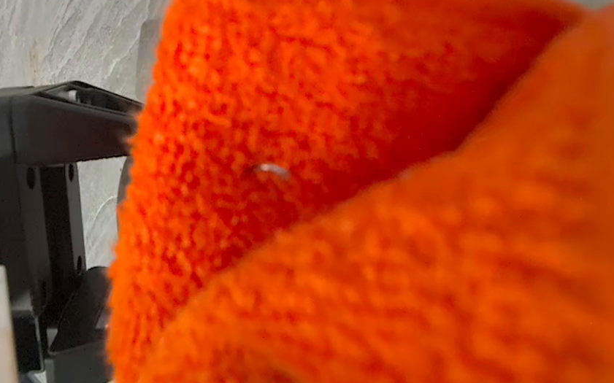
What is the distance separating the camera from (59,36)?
50.3 centimetres

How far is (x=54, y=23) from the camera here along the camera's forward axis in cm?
50.8

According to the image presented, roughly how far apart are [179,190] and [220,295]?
15mm

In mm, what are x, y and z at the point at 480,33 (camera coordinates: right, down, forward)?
(22, -20, 69)

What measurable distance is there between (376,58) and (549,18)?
24 millimetres

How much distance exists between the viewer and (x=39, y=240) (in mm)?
165

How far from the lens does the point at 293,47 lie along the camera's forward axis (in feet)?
0.212

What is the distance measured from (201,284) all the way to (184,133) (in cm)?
1.9

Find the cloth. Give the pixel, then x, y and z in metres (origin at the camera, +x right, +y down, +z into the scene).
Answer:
[428,225], at (0.013, 0.003, 0.061)

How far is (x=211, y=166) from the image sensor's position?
66mm

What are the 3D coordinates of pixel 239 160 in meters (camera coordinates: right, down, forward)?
(-0.010, -0.004, 0.066)

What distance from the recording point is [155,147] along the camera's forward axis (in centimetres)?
6.7

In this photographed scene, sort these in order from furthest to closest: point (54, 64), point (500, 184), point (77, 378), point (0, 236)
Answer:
1. point (54, 64)
2. point (77, 378)
3. point (0, 236)
4. point (500, 184)

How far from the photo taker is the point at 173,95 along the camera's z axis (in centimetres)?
6.5

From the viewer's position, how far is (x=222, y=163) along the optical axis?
0.217 feet

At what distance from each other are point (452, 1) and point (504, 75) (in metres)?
0.011

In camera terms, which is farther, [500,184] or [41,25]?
[41,25]

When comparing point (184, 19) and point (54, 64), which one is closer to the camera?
point (184, 19)
